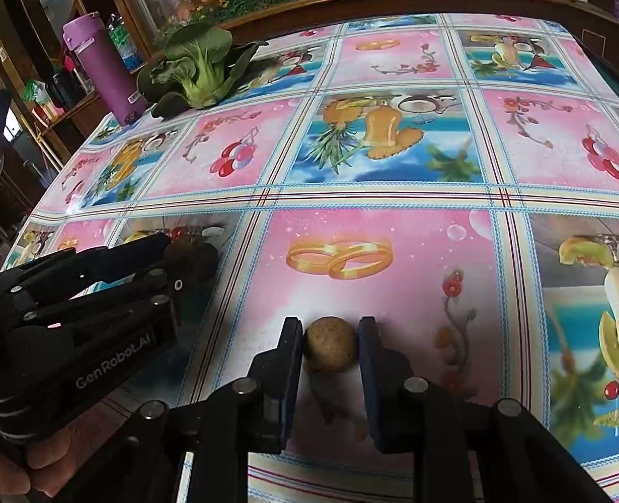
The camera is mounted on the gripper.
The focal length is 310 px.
Does the gap between the lens and the spot at (226, 120) exceed 40 cm?
A: No
B: Yes
=> A
Please tell me whether the spot at (523, 207) or the spot at (213, 103) is farther from the camera.
A: the spot at (523, 207)
B: the spot at (213, 103)
=> B
From the camera, how far is the spot at (160, 278)?
A: 35.0 cm
B: 20.5 cm
C: 12.0 cm
=> C
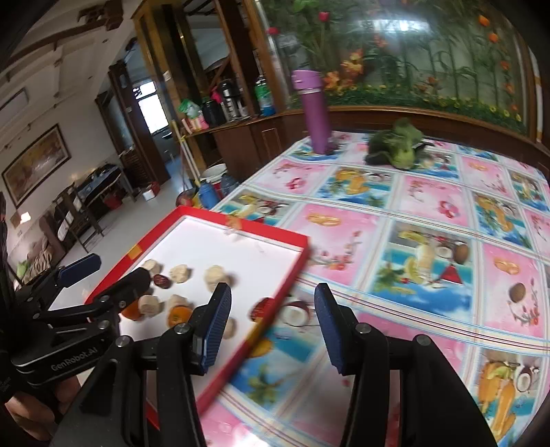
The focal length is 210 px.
Does the gap between the lens and the spot at (264, 303) exceed 42 cm?
A: No
B: Yes
=> A
Please tell me whether the spot at (242, 406) or the spot at (231, 137) is farther from the camera.
A: the spot at (231, 137)
B: the spot at (242, 406)
=> A
From the camera, how far is the spot at (227, 191)?
A: 165.7 cm
B: 117.4 cm
C: 83.2 cm
=> A
